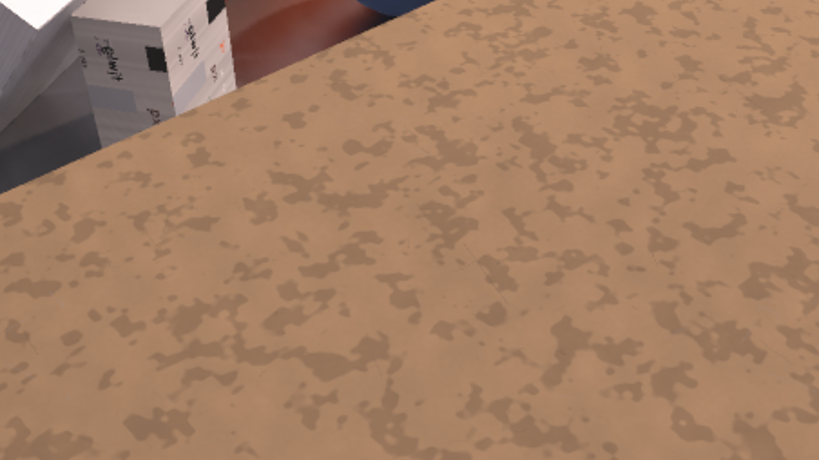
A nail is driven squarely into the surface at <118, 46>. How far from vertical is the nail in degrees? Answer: 90
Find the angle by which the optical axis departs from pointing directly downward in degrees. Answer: 49
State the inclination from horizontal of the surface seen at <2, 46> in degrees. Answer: 90
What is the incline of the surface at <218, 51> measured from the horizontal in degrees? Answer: 90
